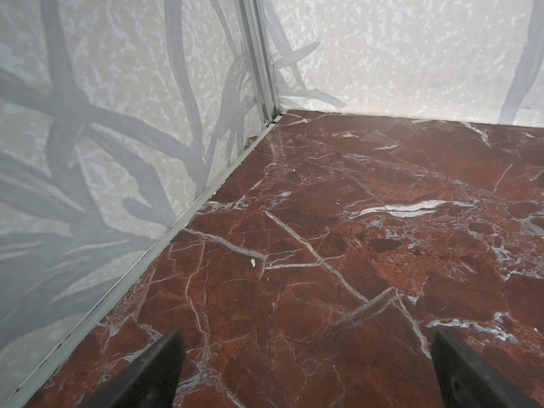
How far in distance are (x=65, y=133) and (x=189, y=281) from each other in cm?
17.1

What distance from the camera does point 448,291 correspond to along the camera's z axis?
0.180 meters

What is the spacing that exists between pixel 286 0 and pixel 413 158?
295mm

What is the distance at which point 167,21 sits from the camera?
0.324 meters

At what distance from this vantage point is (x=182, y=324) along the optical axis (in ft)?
0.709

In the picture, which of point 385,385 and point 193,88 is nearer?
point 385,385

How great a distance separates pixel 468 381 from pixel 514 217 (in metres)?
0.222

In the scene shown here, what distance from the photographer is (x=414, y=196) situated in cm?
25.3

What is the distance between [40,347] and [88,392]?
0.121m

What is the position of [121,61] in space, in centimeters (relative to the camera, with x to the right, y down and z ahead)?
(-15.4, -13.9, 29.0)

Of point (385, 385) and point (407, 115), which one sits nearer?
point (385, 385)

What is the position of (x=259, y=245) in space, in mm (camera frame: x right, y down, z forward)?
(-11, 38, 254)

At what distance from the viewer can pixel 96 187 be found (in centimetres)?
29.2

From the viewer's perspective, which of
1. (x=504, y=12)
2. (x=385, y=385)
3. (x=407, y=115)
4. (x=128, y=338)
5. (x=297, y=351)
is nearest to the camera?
(x=385, y=385)

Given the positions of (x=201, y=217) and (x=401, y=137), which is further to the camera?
(x=401, y=137)

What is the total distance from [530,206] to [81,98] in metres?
0.438

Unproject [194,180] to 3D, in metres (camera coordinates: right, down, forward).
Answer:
(-0.112, -0.033, 0.400)

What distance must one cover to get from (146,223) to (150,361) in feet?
0.954

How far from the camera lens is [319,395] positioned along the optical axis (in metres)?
0.158

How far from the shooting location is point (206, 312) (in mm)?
218

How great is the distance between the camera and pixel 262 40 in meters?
0.425

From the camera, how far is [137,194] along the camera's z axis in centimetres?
33.1

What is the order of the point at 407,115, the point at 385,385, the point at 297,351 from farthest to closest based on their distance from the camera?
the point at 407,115 > the point at 297,351 > the point at 385,385
